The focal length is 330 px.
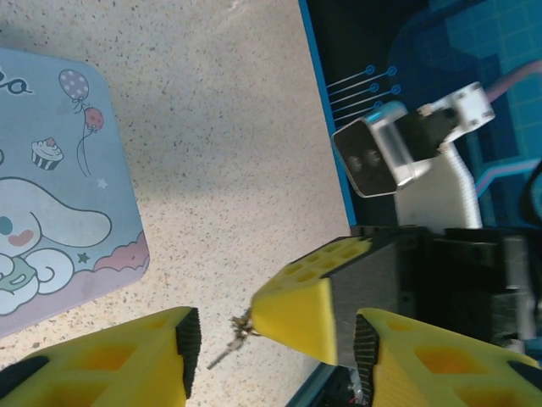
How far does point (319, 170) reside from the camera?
1.938ft

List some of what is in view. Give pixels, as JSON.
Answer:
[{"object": "tiny dark key", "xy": [236, 343]}]

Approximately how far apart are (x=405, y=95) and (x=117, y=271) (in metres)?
0.618

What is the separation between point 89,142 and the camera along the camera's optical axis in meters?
0.179

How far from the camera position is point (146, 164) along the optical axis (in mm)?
295

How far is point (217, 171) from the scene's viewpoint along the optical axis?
14.62 inches

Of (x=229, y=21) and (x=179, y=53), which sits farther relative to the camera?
(x=229, y=21)

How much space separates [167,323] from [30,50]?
254 millimetres

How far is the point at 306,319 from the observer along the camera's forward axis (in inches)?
5.29

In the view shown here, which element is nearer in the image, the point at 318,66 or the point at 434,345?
the point at 434,345

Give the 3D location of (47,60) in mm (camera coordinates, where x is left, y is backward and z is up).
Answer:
(116, -168, 73)

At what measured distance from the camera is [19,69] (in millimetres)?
157

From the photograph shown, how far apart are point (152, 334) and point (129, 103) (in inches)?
10.62

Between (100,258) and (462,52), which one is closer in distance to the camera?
(100,258)

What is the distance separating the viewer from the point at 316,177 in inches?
22.68

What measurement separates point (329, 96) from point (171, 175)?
19.73 inches

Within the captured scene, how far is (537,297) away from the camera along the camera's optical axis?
0.498 ft

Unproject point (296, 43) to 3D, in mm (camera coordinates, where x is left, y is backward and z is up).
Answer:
(-48, -610, 296)
